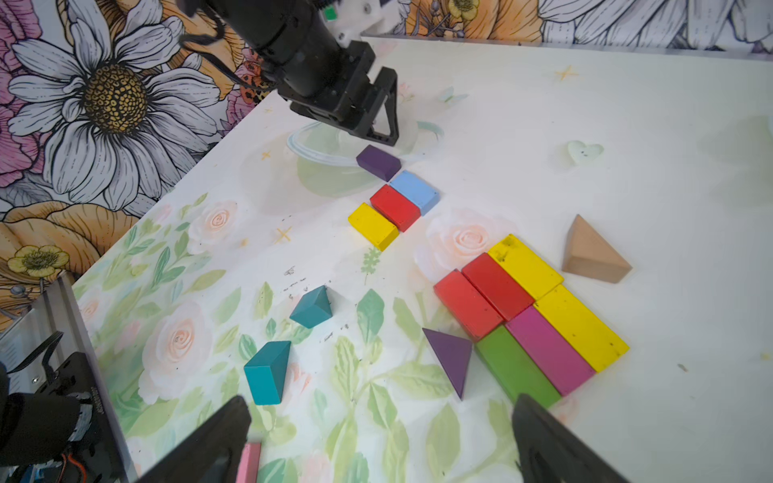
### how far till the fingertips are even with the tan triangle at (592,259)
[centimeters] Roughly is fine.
The tan triangle at (592,259) is 13 cm ahead.

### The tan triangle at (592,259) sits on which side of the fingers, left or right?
Right!

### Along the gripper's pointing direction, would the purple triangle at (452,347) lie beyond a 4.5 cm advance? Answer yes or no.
yes

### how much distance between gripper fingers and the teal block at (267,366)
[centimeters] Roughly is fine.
20 cm in a straight line.

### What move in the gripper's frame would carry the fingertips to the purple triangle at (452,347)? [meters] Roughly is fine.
You'd move 0.06 m to the right, 0.07 m down and 0.10 m forward.

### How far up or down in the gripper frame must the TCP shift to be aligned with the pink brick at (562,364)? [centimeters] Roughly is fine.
The TCP, moving up or down in the tool frame to center on the pink brick at (562,364), needs to go 7 cm down.

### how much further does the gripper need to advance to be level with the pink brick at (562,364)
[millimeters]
Approx. 85 mm.

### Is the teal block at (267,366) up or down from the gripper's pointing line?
To aim directly at the teal block at (267,366), the end effector must shift, in its own frame, down.

